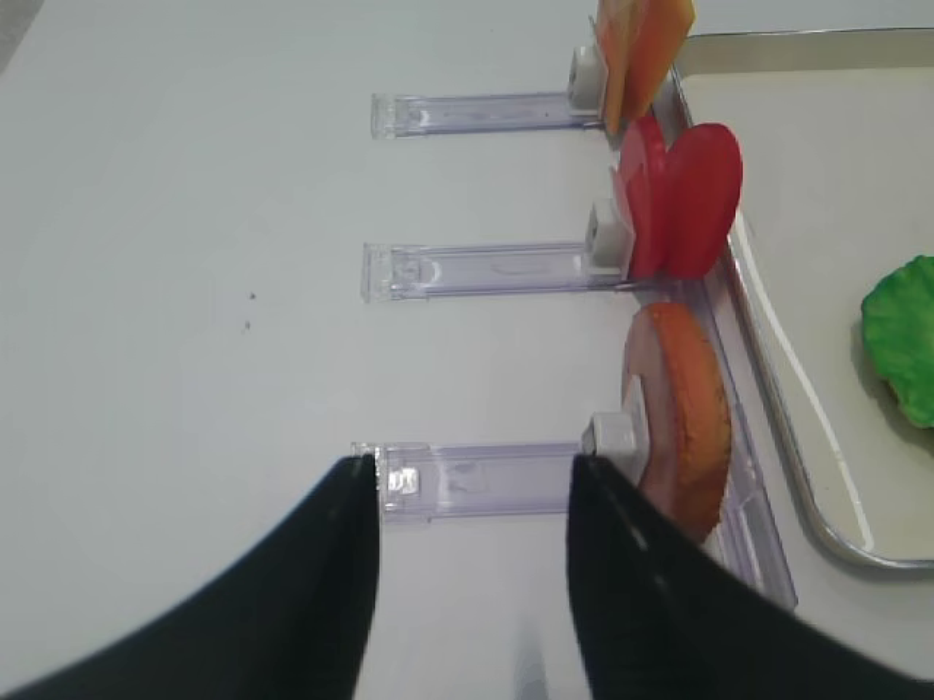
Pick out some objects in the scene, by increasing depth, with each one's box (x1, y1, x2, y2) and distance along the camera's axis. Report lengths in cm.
- clear plastic rail: [353, 442, 797, 608]; 33.2 cm
- red toy tomato slice: [664, 124, 743, 279]; 33.3 cm
- red toy tomato slice: [613, 114, 667, 280]; 35.1 cm
- green toy lettuce: [861, 255, 934, 427]; 35.2 cm
- orange toy cheese slice: [622, 0, 695, 121]; 39.7 cm
- clear plastic rail: [360, 242, 651, 302]; 40.6 cm
- orange toy cheese slice: [595, 0, 641, 134]; 42.0 cm
- white tray: [674, 29, 934, 569]; 46.2 cm
- clear plastic rail: [371, 92, 603, 139]; 48.8 cm

